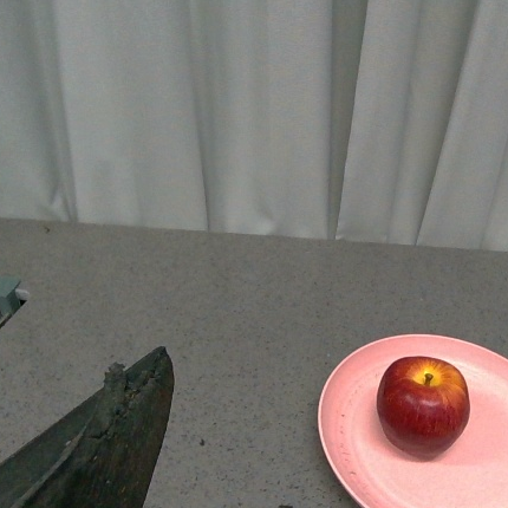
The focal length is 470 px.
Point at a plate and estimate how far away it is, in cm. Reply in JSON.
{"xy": [502, 490], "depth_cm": 38.5}
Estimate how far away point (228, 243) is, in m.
0.702
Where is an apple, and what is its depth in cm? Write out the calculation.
Position in the image: (423, 396)
Edges: (423, 357), (423, 456)
Apparent size = 456 - 357 = 99 px
Real size ≈ 8.1 cm
Depth = focal length × real size / apparent size = 470 × 8.1 / 99 = 38.5 cm
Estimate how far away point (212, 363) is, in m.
0.496
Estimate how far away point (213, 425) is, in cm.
42.9
